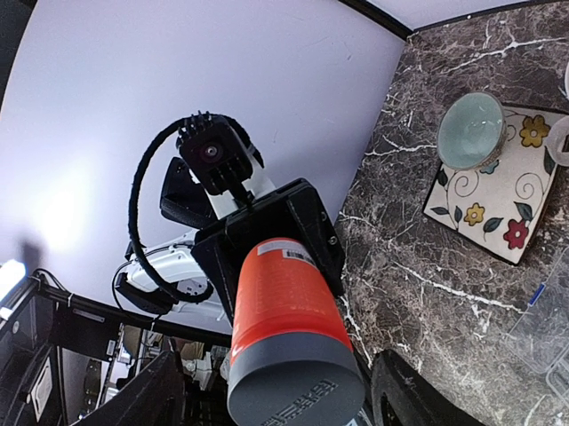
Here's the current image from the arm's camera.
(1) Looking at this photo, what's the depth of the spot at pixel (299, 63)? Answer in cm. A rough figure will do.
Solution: 68 centimetres
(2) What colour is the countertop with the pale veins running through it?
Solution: Dark grey-brown
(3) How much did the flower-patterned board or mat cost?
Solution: Can't tell from the photo
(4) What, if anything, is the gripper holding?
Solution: It is holding an orange cylindrical object with a grey end.
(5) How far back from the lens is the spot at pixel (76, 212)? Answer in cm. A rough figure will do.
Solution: 65 centimetres
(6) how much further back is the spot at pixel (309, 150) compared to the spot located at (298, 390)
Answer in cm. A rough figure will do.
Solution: 65 centimetres
